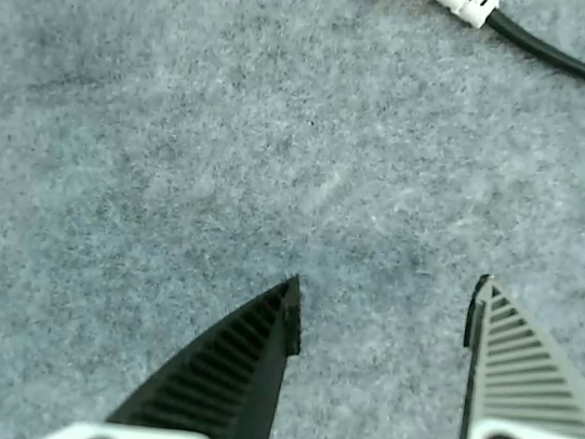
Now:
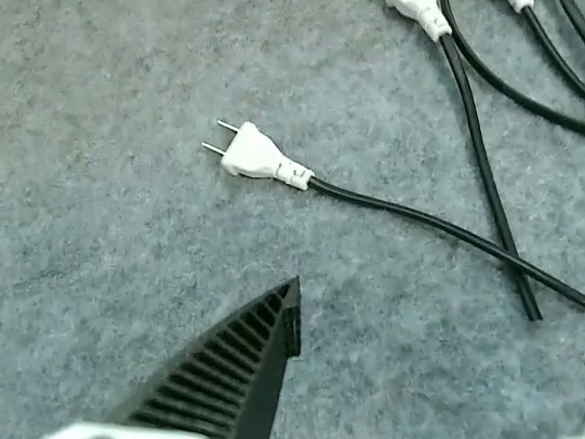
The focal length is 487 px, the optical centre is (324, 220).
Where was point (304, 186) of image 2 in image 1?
[479, 22]
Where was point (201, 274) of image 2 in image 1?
[299, 126]
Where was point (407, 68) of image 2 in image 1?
out of view
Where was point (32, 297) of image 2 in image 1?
[54, 110]
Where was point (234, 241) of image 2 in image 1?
[353, 87]
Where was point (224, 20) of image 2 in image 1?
out of view
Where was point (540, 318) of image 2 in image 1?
out of view
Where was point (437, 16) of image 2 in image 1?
out of view
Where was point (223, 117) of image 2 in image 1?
out of view
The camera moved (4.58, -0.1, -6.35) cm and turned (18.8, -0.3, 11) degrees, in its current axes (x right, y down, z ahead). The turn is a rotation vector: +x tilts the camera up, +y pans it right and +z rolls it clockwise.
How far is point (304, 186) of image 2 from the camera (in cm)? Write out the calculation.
Same point in image 1: (479, 22)
Lens distortion: small
Without the rotation = (479, 22) rotated by (-18.8, 0.3, -11) degrees = (446, 167)
Disparity in x = 446 - 304 = 142 px
Pixels from centre = 446 - 324 = 122 px
Depth = (focal length · move right - pixels from centre · move ahead) / disparity = (487 · 4.58 - 122 · (-6.35)) / 142 = (2230.46 - (-774.7)) / 142 = 3005.16 / 142 = 21.2 cm
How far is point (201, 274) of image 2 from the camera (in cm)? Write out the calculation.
Same point in image 1: (299, 126)
Lens distortion: small
Without the rotation = (299, 126) rotated by (-18.8, 0.3, -11) degrees = (300, 293)
Disparity in x = 300 - 201 = 99 px
Pixels from centre = 300 - 324 = -24 px
Depth = (focal length · move right - pixels from centre · move ahead) / disparity = (487 · 4.58 - (-24) · (-6.35)) / 99 = (2230.46 - 152.4) / 99 = 2078.06 / 99 = 21.0 cm
